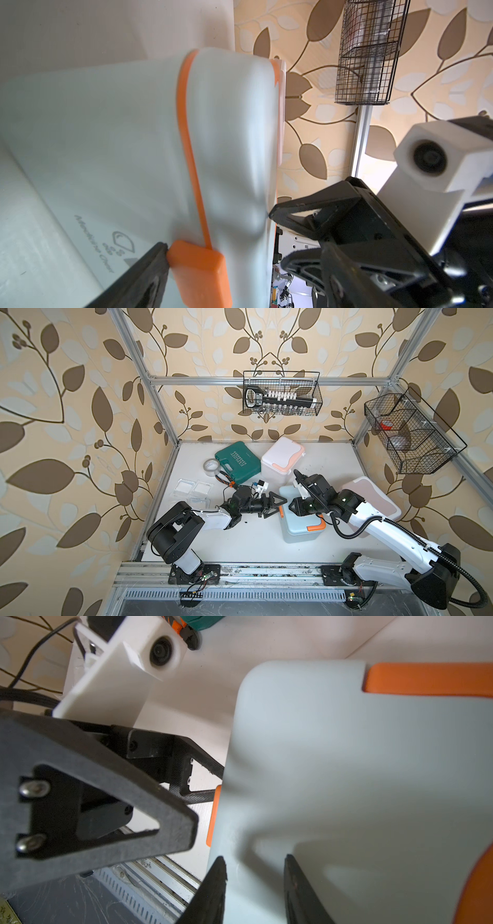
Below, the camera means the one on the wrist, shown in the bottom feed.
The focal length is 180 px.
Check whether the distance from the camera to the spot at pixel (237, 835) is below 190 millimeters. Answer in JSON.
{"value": true}

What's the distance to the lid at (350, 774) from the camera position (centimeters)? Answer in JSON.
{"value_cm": 8.8}

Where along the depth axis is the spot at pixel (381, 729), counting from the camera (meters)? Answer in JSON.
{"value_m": 0.082}

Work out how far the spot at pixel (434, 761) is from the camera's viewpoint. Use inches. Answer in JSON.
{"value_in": 2.9}

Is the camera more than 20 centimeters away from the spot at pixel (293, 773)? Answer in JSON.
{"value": false}

